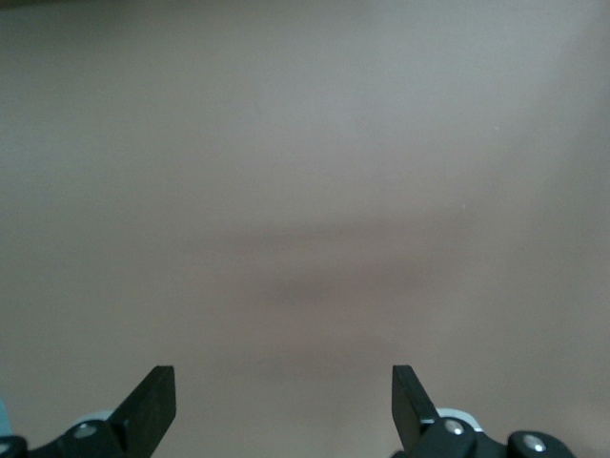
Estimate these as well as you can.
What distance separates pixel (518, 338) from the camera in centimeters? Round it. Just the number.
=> 62
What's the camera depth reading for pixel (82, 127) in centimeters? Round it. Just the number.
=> 61
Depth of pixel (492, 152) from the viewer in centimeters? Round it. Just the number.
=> 57
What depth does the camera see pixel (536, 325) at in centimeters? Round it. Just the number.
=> 62
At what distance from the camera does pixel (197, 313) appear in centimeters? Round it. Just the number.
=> 66
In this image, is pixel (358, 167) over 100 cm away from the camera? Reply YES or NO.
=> NO
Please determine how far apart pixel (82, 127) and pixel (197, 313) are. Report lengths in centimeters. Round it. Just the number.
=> 37
